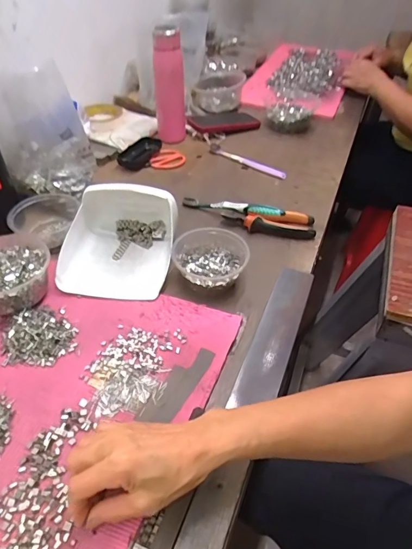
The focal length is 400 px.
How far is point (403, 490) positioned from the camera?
50.8cm

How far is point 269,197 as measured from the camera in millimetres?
804

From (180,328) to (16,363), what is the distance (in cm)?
19.6

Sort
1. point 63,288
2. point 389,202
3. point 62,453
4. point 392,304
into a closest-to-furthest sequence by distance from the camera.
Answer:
point 62,453 < point 63,288 < point 392,304 < point 389,202

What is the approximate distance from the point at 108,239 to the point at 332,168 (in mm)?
472

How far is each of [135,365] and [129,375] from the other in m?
0.014

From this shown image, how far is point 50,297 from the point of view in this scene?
1.775ft

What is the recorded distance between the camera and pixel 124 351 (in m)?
0.484

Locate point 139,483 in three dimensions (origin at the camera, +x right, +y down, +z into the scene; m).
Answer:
(-0.053, 0.167, 0.323)

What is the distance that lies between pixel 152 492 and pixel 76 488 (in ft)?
0.199

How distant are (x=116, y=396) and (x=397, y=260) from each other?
1.657 ft

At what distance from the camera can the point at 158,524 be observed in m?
0.348

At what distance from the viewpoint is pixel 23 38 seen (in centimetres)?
77.5

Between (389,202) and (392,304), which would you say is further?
(389,202)

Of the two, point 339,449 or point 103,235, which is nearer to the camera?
point 339,449

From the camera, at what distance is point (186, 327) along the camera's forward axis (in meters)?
0.513

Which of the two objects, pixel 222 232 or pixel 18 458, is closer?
pixel 18 458

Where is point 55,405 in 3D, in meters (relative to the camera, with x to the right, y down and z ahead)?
(-0.162, 0.142, 0.436)

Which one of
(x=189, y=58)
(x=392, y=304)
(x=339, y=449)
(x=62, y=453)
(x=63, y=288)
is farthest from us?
(x=189, y=58)

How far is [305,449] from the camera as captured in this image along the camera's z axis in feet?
1.183

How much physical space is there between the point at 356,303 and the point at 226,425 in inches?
27.72

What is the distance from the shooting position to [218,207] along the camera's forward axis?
0.695 metres

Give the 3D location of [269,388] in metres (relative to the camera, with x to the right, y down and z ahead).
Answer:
(0.073, 0.131, 0.463)
